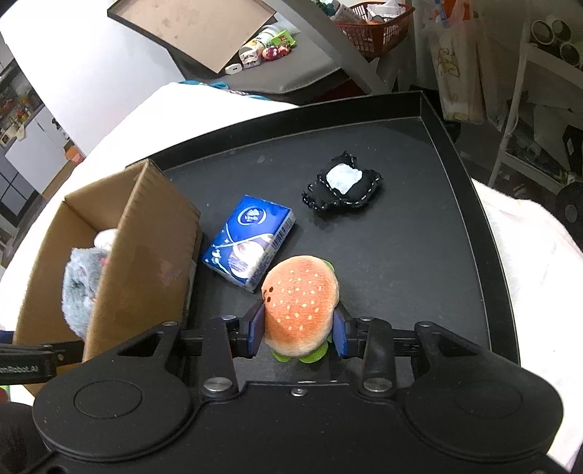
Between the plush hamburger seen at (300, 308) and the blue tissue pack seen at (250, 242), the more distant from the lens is the blue tissue pack.
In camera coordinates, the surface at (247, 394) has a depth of 5 centimetres.
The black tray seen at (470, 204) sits 17 centimetres from the camera.
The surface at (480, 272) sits 16 centimetres from the camera.
